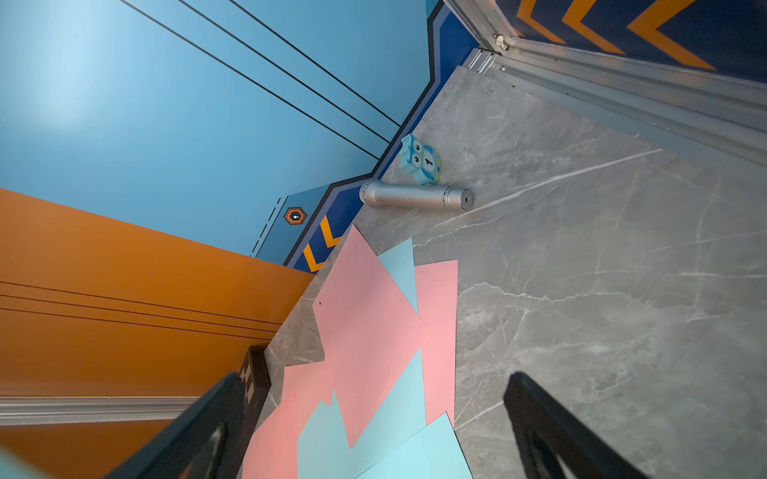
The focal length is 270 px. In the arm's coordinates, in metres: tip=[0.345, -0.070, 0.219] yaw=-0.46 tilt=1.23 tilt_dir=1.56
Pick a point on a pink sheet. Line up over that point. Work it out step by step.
Pink sheet: pixel (371, 328)
Where the gripper would land: (589, 401)
Error right in the picture ~ -0.273 m
Error up in the picture ~ 0.100 m
Picture right, in the arm's axes = (cos(yaw), sin(yaw)) = (cos(-0.46), sin(-0.46)) = (0.896, -0.444)
Picture up, in the arm's axes = (-sin(yaw), cos(yaw)) = (0.444, 0.896)
Move = error right * picture right + error up * picture up = -0.273 * (0.896, -0.444) + 0.100 * (0.444, 0.896) = (-0.200, 0.211) m
New position = tip + move = (0.345, -0.070) + (-0.200, 0.211) = (0.145, 0.141) m
Length of the move = sqrt((-0.200)**2 + 0.211**2) = 0.291 m
Already lined up (within 0.02 m)? 0.291 >= 0.02, so no
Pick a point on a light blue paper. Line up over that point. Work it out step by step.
Light blue paper: pixel (398, 260)
Where the gripper would land: (589, 401)
Error right in the picture ~ -0.201 m
Error up in the picture ~ 0.188 m
Picture right, in the arm's axes = (cos(yaw), sin(yaw)) = (cos(-0.46), sin(-0.46)) = (0.896, -0.444)
Picture up, in the arm's axes = (-sin(yaw), cos(yaw)) = (0.444, 0.896)
Move = error right * picture right + error up * picture up = -0.201 * (0.896, -0.444) + 0.188 * (0.444, 0.896) = (-0.097, 0.258) m
New position = tip + move = (0.345, -0.070) + (-0.097, 0.258) = (0.248, 0.188) m
Length of the move = sqrt((-0.097)**2 + 0.258**2) = 0.276 m
Already lined up (within 0.02 m)? 0.276 >= 0.02, so no
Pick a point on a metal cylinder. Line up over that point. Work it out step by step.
Metal cylinder: pixel (454, 198)
Where the gripper would land: (589, 401)
Error right in the picture ~ -0.066 m
Error up in the picture ~ 0.210 m
Picture right, in the arm's axes = (cos(yaw), sin(yaw)) = (cos(-0.46), sin(-0.46)) = (0.896, -0.444)
Picture up, in the arm's axes = (-sin(yaw), cos(yaw)) = (0.444, 0.896)
Move = error right * picture right + error up * picture up = -0.066 * (0.896, -0.444) + 0.210 * (0.444, 0.896) = (0.034, 0.217) m
New position = tip + move = (0.345, -0.070) + (0.034, 0.217) = (0.379, 0.147) m
Length of the move = sqrt(0.034**2 + 0.217**2) = 0.220 m
Already lined up (within 0.02 m)? 0.220 >= 0.02, so no
